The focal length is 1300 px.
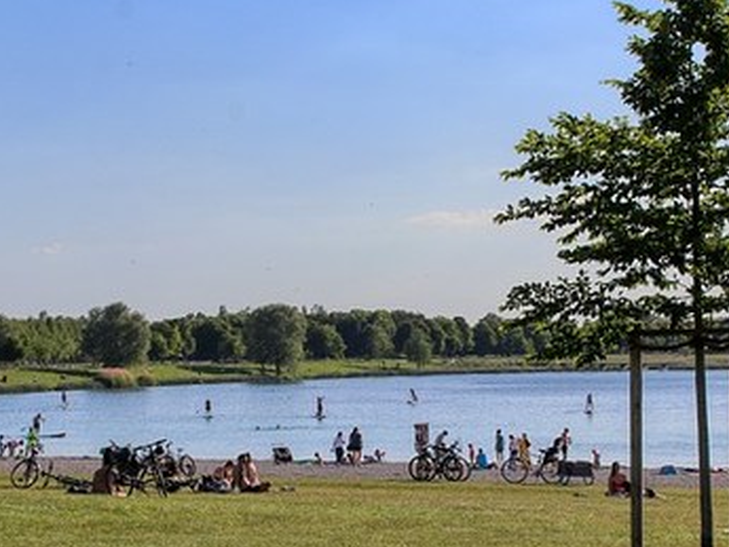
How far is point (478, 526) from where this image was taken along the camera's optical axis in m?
18.2

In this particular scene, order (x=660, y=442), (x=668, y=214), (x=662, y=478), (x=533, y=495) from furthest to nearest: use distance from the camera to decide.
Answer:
(x=660, y=442), (x=662, y=478), (x=533, y=495), (x=668, y=214)

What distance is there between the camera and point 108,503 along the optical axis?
21.1 metres

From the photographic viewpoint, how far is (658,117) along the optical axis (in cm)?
1202

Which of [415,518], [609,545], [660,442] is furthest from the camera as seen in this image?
[660,442]

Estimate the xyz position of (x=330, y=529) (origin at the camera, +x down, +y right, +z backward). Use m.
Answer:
(3.55, -0.47, -18.04)

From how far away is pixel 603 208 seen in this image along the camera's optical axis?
11936 millimetres

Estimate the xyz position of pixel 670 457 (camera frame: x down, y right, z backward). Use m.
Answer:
(7.95, 13.26, -56.36)

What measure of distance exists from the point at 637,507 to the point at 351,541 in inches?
200

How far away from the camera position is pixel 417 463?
3587cm

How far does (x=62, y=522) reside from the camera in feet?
61.5

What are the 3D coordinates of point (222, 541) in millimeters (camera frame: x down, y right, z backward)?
(3479, -1835, -16813)

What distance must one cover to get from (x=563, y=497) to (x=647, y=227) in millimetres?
17370

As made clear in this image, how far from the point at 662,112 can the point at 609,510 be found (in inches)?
487

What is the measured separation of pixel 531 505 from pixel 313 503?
13.0ft

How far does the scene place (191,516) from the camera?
1974cm

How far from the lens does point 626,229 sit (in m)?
11.7

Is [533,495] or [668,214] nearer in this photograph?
[668,214]

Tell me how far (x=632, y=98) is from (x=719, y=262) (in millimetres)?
1747

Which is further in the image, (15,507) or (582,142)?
(15,507)

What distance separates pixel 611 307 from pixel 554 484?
23848 millimetres

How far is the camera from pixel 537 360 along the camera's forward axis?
40.8 feet

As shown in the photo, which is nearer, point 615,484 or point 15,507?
point 15,507
